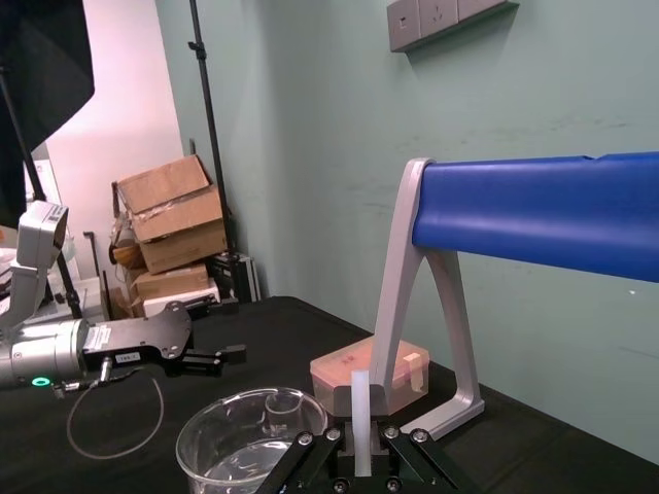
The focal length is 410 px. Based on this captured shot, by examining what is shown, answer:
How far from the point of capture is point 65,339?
369mm

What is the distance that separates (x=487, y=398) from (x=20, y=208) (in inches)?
50.87

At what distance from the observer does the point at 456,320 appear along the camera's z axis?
0.406 metres

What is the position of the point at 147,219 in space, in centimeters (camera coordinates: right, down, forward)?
(-78.1, -14.2, 169.7)

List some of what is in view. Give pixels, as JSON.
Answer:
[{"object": "rod", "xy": [360, 417]}]

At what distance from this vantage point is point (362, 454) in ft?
0.476

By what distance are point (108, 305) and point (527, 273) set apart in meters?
2.399

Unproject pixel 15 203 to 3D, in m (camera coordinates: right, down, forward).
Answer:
(-0.886, -0.140, 1.120)

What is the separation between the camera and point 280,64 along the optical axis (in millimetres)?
1296

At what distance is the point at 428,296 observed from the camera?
3.086ft

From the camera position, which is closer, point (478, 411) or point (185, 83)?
point (478, 411)

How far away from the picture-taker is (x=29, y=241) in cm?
30.5

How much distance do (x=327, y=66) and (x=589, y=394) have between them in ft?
3.128

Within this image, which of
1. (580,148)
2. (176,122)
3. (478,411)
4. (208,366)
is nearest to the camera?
(208,366)

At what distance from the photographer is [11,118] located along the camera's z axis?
0.969m

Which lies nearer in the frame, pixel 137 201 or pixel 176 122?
pixel 137 201

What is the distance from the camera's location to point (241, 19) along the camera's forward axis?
4.812 feet

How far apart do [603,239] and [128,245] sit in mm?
2272
